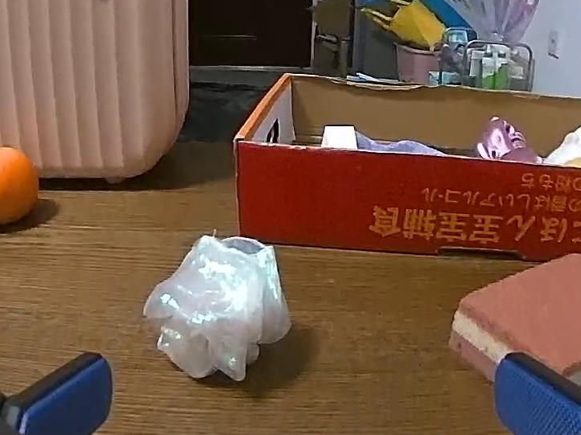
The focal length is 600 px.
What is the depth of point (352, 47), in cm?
309.4
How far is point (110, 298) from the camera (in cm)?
33.8
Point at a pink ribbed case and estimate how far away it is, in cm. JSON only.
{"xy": [19, 36], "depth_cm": 42.3}
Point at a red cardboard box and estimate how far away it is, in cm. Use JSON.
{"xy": [470, 215], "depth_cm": 37.8}
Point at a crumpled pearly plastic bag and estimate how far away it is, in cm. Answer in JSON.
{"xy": [220, 307], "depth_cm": 24.7}
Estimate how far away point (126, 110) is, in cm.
45.4
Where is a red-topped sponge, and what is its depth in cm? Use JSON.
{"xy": [560, 318], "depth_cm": 27.1}
